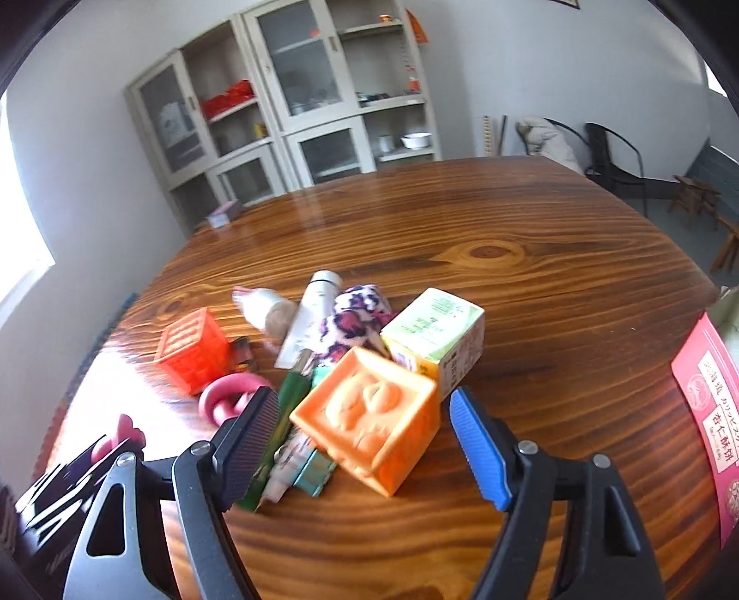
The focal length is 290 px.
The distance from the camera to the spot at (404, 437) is 4.7 inches.
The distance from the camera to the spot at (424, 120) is 52.7 inches.
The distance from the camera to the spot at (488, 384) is 6.9 inches.
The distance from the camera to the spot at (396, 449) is 4.6 inches.
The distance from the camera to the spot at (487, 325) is 8.4 inches.
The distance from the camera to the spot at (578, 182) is 15.6 inches.
